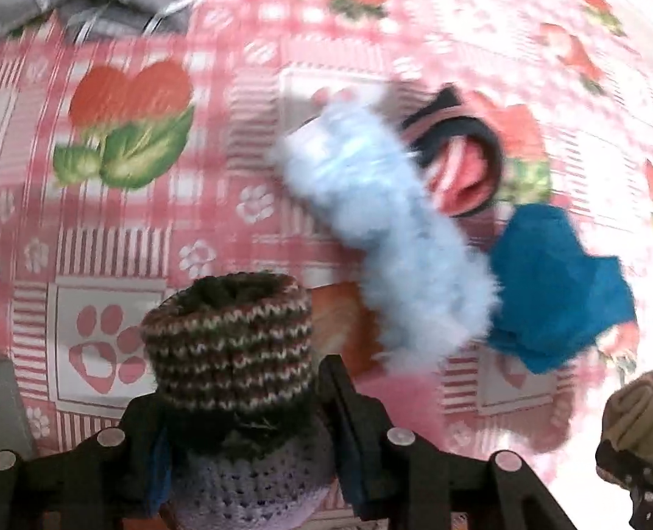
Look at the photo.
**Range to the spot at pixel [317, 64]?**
Around 8.0 inches

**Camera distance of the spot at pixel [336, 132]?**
Around 6.2 inches

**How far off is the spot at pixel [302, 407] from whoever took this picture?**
Around 3.2 inches

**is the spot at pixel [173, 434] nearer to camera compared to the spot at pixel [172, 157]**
Yes

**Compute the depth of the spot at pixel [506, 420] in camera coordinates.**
Around 8.1 inches

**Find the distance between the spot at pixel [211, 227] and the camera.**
Around 7.1 inches

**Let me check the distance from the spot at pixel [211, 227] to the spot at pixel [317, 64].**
Around 4.7 inches

